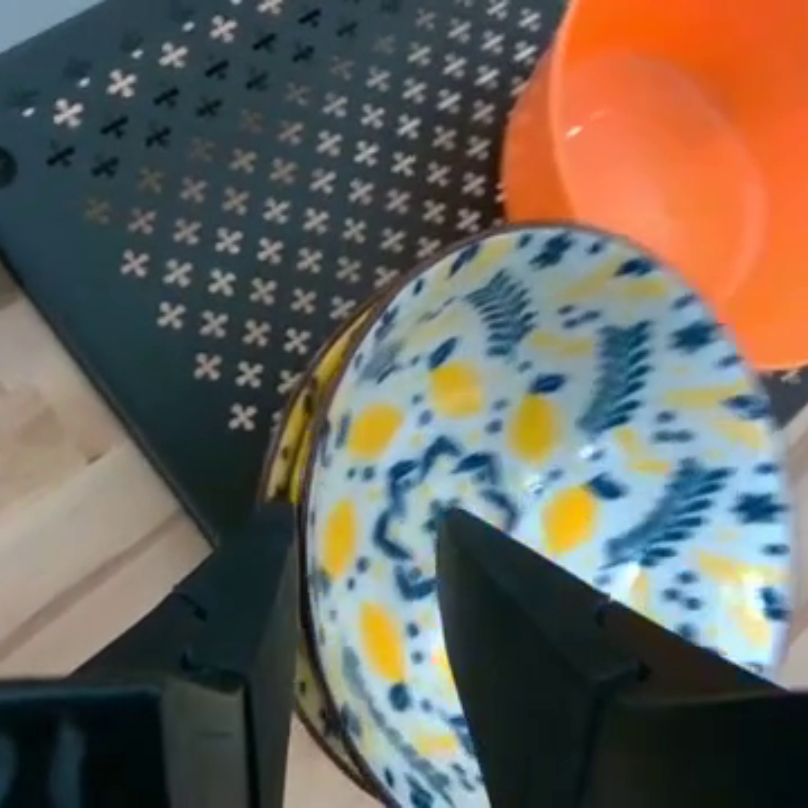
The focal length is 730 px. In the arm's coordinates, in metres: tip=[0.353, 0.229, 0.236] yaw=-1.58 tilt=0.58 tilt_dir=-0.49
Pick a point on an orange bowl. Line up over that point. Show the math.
Orange bowl: at (717, 133)
Spot straight below the gripper: (194, 529)
Error right in the picture ≈ 0.143 m
Error up in the picture ≈ 0.123 m
Picture right, in the arm's axes = (cos(yaw), sin(yaw)) = (cos(-1.58), sin(-1.58)) = (-0.009, -1.000)
Picture up, in the arm's axes = (-sin(yaw), cos(yaw)) = (1.000, -0.009)
Move = error right * picture right + error up * picture up = 0.143 * (-0.009, -1.000) + 0.123 * (1.000, -0.009) = (0.122, -0.144) m
New position = tip + move = (0.353, 0.229) + (0.122, -0.144) = (0.475, 0.085) m
Length of the move = sqrt(0.122^2 + (-0.144)^2) = 0.189 m
Lined up already (within 0.02 m)? 0.189 >= 0.02, so no
